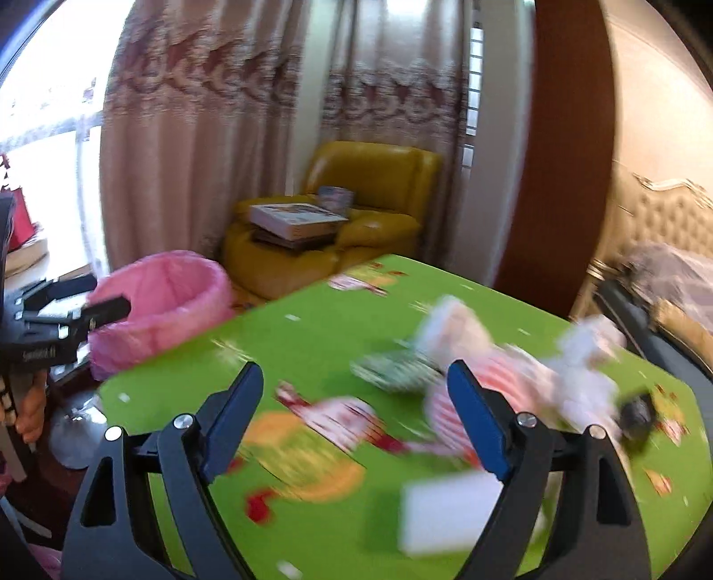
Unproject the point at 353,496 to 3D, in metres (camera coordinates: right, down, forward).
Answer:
(-0.002, 0.146, 0.159)

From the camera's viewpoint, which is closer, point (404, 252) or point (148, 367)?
point (148, 367)

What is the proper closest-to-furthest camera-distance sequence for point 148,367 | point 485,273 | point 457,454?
point 457,454, point 148,367, point 485,273

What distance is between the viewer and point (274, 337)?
31.6 centimetres

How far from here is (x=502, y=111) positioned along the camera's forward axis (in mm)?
1076

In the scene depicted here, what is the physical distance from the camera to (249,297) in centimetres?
122.5

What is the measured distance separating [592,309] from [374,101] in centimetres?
199.9

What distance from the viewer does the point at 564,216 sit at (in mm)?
542

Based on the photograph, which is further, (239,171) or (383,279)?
(239,171)

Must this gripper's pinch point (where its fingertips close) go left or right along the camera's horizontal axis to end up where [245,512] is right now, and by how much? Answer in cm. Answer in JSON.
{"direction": "left", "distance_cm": 7.8}

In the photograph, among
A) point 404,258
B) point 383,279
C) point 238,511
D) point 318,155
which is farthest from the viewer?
point 318,155

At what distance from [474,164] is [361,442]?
4.986 ft

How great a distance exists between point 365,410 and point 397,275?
0.318 metres

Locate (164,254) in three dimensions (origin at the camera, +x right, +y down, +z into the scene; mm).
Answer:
(-349, -72, 410)

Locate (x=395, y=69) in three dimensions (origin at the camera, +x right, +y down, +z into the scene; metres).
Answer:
(0.270, -1.540, 1.411)

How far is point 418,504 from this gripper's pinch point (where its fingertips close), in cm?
10.7

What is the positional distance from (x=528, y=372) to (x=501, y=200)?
1403mm

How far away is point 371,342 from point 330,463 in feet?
0.541

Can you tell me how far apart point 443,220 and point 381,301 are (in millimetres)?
1432

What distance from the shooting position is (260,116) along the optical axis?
1276 mm

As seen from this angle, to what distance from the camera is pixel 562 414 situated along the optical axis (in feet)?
0.537

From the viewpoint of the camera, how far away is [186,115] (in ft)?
2.879

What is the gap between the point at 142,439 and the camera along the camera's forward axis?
0.204 feet

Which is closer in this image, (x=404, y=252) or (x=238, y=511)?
(x=238, y=511)

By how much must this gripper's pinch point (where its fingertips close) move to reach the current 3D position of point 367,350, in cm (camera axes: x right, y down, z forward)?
(1.2, 2.8, 18.3)

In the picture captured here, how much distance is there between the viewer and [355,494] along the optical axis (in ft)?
0.527

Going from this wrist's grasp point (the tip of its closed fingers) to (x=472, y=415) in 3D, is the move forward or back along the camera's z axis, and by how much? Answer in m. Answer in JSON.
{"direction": "back", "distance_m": 0.043}
